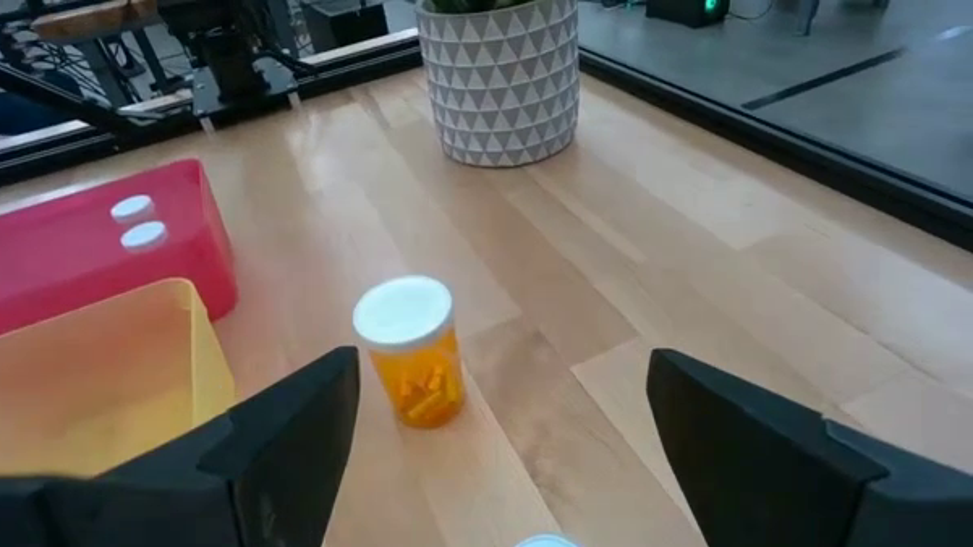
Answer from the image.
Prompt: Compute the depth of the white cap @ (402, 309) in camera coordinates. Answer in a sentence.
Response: The camera is 9 inches from the white cap @ (402, 309).

